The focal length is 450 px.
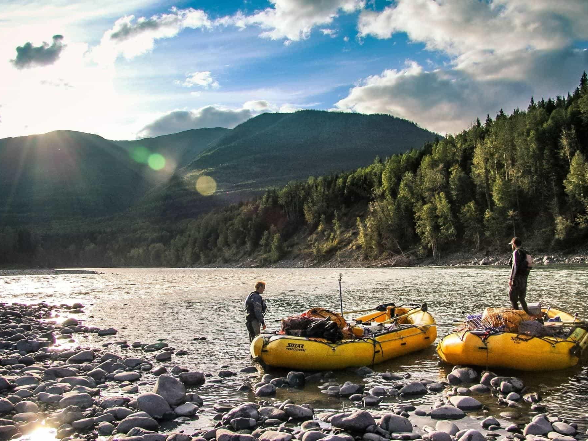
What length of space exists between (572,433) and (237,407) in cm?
598

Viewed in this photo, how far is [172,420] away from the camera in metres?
8.98

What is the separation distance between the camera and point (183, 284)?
4996 centimetres

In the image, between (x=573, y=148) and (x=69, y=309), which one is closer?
(x=69, y=309)

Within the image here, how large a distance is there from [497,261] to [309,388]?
57742 mm

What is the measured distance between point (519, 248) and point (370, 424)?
29.7ft

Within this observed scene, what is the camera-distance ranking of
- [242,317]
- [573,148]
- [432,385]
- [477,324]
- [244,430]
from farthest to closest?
[573,148] > [242,317] > [477,324] > [432,385] > [244,430]

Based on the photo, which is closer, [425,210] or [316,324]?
[316,324]

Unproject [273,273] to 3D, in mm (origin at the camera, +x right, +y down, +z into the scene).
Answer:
(-3313, 8398, 71785)

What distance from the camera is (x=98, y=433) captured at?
810 centimetres

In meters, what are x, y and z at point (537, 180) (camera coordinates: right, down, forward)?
(38.18, -6.33, 71.52)

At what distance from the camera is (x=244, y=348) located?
15.7m

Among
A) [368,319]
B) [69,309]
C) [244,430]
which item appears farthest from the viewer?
[69,309]

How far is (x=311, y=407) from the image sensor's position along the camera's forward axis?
9636 millimetres

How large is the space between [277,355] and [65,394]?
17.4ft

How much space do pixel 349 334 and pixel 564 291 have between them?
758 inches

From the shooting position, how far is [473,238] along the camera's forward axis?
74.1 metres

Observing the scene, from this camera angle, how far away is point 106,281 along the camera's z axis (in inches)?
2301

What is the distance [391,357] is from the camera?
1367cm

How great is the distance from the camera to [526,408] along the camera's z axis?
9.22 m

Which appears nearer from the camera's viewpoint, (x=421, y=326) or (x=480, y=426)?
(x=480, y=426)

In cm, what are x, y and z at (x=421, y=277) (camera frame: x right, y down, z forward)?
(1310, 585, 4664)

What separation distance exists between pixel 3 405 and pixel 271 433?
18.3 ft
